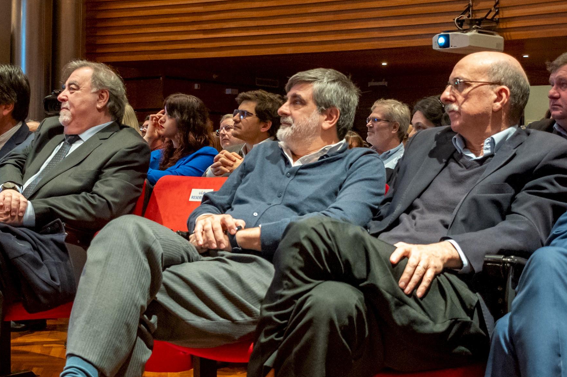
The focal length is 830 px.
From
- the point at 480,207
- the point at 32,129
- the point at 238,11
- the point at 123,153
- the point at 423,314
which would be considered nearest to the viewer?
the point at 423,314

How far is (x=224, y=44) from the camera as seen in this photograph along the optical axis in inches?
336

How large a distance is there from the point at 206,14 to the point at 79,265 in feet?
20.9

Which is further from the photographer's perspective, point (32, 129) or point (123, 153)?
point (32, 129)

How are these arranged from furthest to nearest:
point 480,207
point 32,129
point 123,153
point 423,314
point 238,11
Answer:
point 238,11 → point 32,129 → point 123,153 → point 480,207 → point 423,314

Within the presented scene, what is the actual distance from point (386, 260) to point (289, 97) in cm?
90

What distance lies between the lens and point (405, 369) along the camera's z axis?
178 centimetres

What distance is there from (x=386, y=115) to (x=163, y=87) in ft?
18.6

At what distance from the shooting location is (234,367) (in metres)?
3.51

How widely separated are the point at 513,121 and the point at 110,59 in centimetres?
733

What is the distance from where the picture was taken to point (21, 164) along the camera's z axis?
10.1ft

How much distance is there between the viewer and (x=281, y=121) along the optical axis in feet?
8.34

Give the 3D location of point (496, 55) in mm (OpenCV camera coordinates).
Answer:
(572, -358, 2259)

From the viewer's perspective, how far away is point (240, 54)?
842 cm

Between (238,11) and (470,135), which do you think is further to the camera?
(238,11)

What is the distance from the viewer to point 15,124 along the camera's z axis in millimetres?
3341

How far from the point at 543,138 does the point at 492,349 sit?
0.72 meters

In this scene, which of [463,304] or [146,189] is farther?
[146,189]

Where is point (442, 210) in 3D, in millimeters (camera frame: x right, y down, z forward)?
(406, 57, 2150)

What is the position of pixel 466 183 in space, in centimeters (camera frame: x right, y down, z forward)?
(47, -1, 216)

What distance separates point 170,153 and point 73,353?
2911mm

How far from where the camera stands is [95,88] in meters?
2.92

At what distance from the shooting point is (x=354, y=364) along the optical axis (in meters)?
1.71
